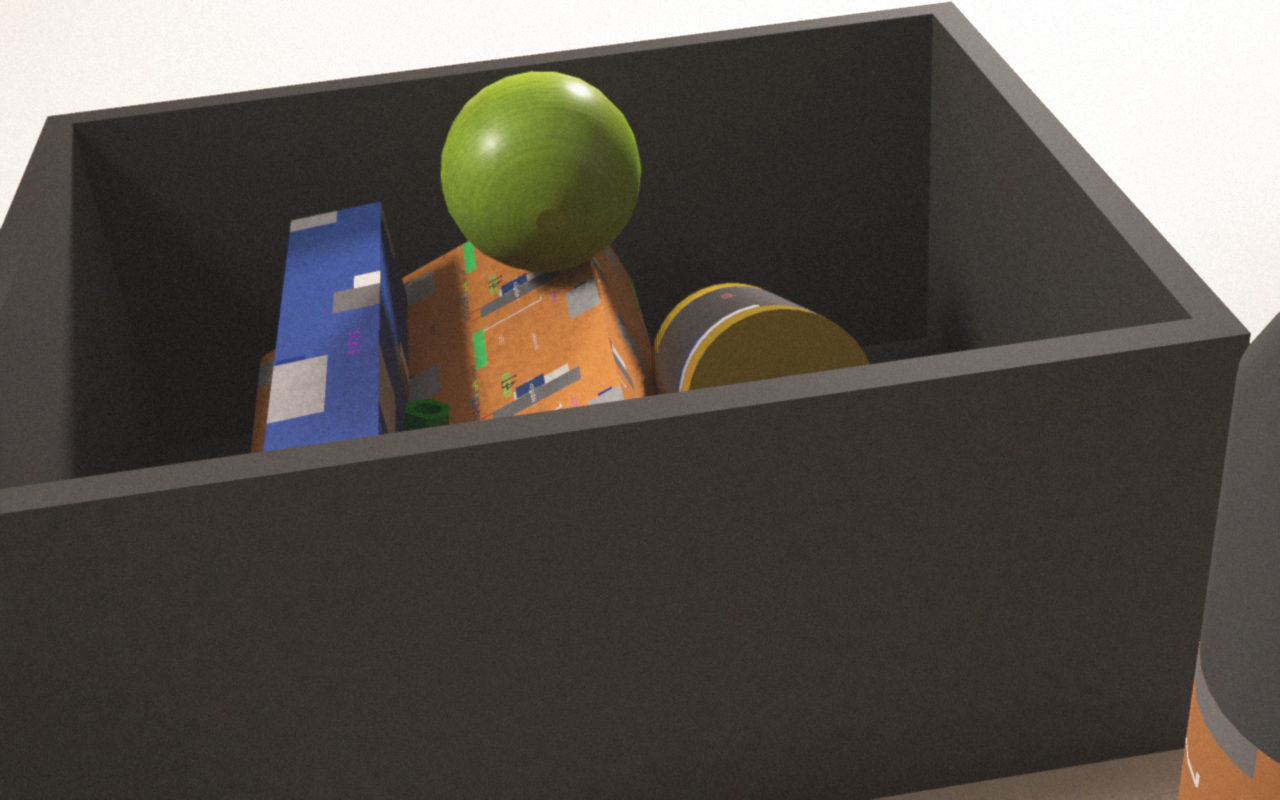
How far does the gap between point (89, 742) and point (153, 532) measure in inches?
3.30

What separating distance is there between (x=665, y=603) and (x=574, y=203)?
0.18 metres

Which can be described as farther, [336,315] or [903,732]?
[336,315]

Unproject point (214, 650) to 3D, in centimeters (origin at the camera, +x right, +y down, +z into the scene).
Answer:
(-12.9, 7.6, 50.0)

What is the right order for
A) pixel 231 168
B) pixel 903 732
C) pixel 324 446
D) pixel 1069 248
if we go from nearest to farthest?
1. pixel 324 446
2. pixel 903 732
3. pixel 1069 248
4. pixel 231 168

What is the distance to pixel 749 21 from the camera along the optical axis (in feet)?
3.99

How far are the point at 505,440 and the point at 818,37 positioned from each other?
1.076 ft

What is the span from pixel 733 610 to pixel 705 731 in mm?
51

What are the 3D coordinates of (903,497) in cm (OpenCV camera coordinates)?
(8.0, 3.0, 50.5)

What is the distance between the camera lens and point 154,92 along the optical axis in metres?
1.19

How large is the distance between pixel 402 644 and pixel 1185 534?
0.822 feet

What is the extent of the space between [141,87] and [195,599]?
31.57 inches

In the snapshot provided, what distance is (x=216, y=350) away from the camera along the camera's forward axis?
77.0cm

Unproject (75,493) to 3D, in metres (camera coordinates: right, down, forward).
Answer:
(-0.160, 0.027, 0.469)

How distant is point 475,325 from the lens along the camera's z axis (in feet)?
2.21

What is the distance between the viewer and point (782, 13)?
122.4cm

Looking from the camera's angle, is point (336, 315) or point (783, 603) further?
point (336, 315)

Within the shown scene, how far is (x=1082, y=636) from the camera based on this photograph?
54.7 cm

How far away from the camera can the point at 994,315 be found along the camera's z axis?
0.70 m

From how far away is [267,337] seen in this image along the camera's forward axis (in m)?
0.77

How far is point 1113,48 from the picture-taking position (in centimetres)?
111.8

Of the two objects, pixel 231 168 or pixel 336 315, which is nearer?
pixel 336 315

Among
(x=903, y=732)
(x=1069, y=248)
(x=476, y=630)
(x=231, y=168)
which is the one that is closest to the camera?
(x=476, y=630)
